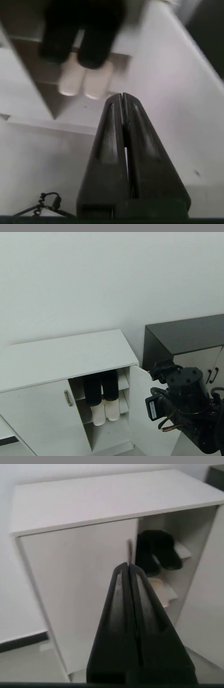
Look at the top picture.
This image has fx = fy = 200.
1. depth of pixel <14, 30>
About 51.3 cm.
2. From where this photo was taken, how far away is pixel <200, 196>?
About 97.9 cm.
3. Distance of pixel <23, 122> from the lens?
About 99.9 cm.
